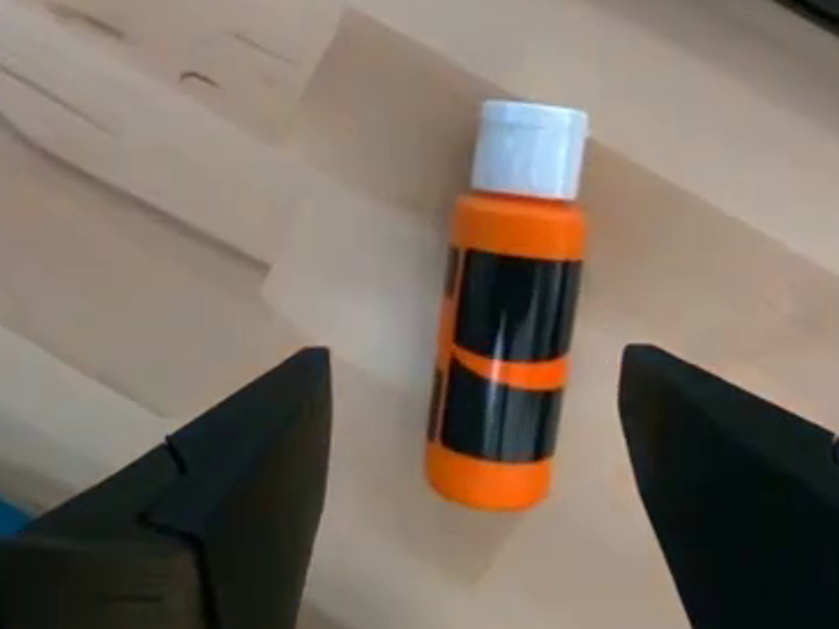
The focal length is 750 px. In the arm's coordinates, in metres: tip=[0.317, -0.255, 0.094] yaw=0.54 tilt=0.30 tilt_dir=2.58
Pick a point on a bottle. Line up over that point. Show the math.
Bottle: pixel (515, 259)
Spot straight below the gripper: (508, 308)
Offset right in the picture ≈ 0.001 m
Offset up in the picture ≈ 0.012 m
Picture right, in the arm's axes = (cos(yaw), sin(yaw)) = (cos(0.54), sin(0.54)) = (0.858, 0.514)
Picture up, in the arm's axes = (-sin(yaw), cos(yaw)) = (-0.514, 0.858)
Move = offset right × picture right + offset up × picture up = 0.001 × (0.858, 0.514) + 0.012 × (-0.514, 0.858) = (-0.005, 0.011) m
New position = tip + move = (0.317, -0.255) + (-0.005, 0.011) = (0.312, -0.244) m
Distance to move = √((-0.005)² + 0.011²) = 0.012 m
Already lined up (within 0.02 m)? 0.012 < 0.02, so yes
